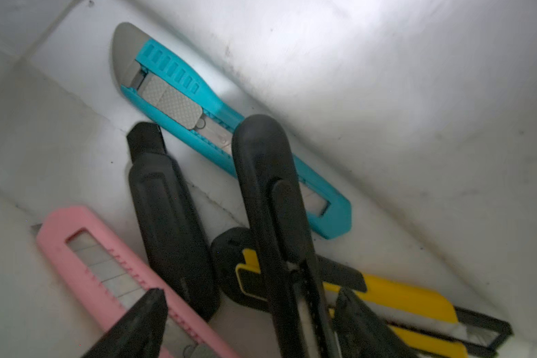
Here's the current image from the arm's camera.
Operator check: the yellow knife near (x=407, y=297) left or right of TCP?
Right.
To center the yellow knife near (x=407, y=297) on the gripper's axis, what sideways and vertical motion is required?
Right 8.3 cm and down 2.2 cm.
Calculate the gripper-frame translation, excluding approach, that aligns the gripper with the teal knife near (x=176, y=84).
Left 4.2 cm and up 7.1 cm.
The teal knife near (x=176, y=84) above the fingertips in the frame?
Yes.
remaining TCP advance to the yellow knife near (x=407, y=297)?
About 1.9 cm.
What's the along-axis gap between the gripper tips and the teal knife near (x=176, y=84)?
About 7.4 cm.
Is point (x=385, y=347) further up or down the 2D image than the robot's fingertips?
Down.
